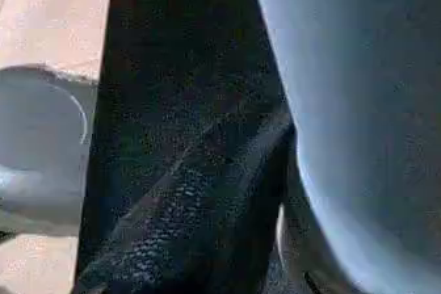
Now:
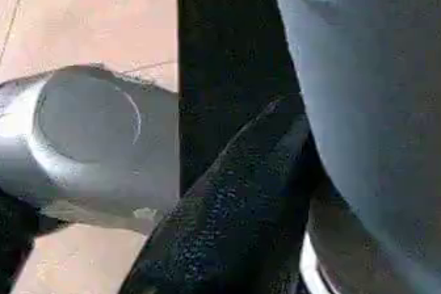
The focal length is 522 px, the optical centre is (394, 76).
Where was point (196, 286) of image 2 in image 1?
on the gripper
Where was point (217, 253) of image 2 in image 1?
on the gripper
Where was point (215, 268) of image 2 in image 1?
on the gripper
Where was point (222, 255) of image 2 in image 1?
on the gripper
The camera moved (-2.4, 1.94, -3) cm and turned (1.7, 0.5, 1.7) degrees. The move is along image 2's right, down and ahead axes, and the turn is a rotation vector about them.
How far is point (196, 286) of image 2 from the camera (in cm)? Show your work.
Same point in image 1: it moves with the camera, so can't triangulate
Estimated depth ≈ 5.9 cm
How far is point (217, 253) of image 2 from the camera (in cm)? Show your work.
Same point in image 1: it moves with the camera, so can't triangulate
Estimated depth ≈ 6.3 cm
